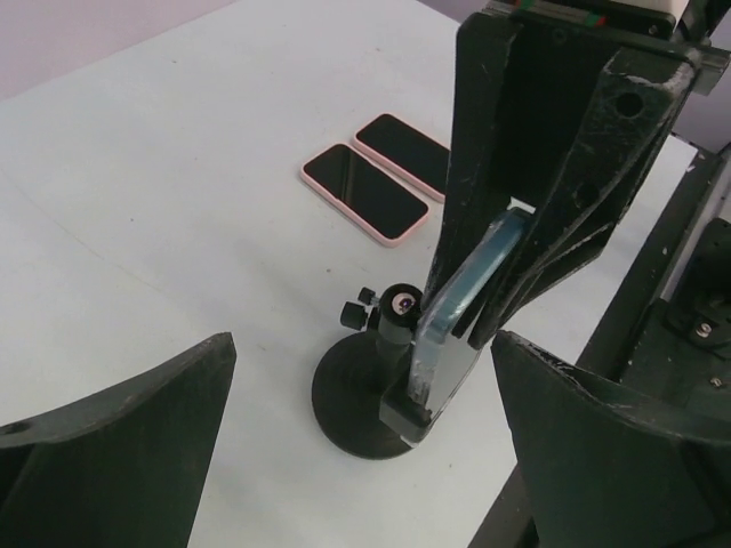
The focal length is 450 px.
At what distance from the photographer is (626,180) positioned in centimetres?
17.3

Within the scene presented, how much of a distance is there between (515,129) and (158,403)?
0.168m

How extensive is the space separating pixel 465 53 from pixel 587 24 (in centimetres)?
4.1

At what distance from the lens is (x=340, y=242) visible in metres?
0.487

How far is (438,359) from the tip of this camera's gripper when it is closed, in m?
0.042

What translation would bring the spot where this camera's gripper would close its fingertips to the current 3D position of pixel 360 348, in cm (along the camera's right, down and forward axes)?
(-0.7, 4.9, 26.7)

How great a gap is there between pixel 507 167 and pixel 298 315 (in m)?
0.281

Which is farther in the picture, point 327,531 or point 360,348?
point 360,348

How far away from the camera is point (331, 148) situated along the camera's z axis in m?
0.545

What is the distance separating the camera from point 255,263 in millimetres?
462

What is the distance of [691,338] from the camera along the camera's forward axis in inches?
17.91

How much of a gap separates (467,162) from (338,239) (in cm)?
31.2

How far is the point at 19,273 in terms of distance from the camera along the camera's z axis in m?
0.427

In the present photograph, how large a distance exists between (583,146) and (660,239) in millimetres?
483

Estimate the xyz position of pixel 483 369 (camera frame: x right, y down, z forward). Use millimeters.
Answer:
(110, 88, 430)

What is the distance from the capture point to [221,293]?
44.0 cm

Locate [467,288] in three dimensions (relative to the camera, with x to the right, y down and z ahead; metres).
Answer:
(0.037, 0.004, 0.169)

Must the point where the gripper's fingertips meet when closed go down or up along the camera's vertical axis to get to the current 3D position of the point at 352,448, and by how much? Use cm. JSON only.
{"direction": "down", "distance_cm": 12.5}

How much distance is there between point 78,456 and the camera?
70mm

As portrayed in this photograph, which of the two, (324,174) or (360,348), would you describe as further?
(324,174)

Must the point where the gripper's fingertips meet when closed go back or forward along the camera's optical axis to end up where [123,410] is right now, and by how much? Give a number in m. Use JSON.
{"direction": "back", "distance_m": 0.065}

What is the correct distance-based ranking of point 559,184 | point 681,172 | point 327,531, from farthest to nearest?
point 681,172, point 327,531, point 559,184

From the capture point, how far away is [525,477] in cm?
11.9

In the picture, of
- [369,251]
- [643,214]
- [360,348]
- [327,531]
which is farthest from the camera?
[643,214]

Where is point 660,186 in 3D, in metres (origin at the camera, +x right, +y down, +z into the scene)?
(0.390, -0.122, 0.592)

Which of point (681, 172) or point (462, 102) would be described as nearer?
point (462, 102)

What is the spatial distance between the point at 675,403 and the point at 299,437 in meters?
0.357
